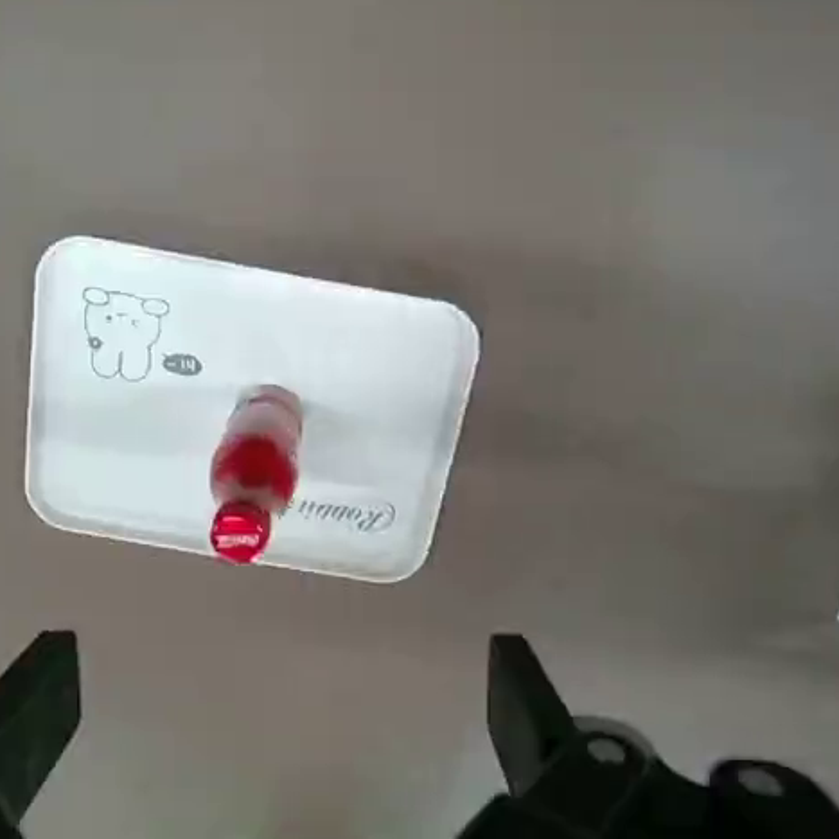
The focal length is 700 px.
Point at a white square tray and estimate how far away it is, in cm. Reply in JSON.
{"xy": [88, 446], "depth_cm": 51.9}
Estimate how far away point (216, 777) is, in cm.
61.8
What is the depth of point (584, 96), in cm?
44.5
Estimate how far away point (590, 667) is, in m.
0.58
